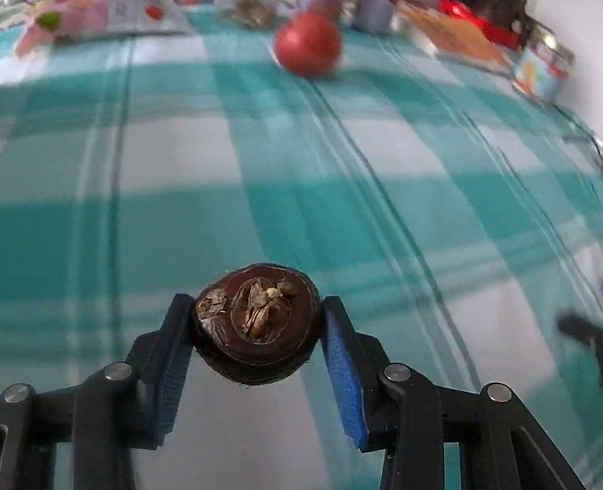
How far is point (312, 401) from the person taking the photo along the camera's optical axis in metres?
0.145

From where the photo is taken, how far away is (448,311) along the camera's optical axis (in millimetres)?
189

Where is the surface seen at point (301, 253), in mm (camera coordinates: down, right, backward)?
(4, 0, -191)

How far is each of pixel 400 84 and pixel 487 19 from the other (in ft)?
3.762

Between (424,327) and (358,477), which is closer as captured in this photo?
(358,477)

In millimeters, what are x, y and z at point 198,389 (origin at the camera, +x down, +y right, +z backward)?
(62, -42, -137)

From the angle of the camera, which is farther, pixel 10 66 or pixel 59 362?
pixel 10 66

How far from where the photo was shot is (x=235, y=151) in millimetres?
229

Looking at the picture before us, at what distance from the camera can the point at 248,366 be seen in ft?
0.320

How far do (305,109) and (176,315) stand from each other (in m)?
0.228

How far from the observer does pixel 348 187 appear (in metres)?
0.231

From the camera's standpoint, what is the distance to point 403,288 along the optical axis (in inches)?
7.57

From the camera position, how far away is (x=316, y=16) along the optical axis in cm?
27.6

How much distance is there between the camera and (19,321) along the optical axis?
12.7 cm

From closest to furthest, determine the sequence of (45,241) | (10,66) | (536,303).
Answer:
(45,241)
(536,303)
(10,66)

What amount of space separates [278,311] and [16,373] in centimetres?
12.7

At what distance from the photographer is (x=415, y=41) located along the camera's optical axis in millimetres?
480

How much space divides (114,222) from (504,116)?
457 mm

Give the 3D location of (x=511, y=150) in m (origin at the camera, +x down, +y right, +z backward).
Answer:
(-0.097, 0.237, -0.332)

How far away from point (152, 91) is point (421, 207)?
23.2 centimetres

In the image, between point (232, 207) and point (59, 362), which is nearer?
point (59, 362)

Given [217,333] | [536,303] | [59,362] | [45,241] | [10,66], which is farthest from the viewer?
[10,66]

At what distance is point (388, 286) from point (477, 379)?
0.075 meters
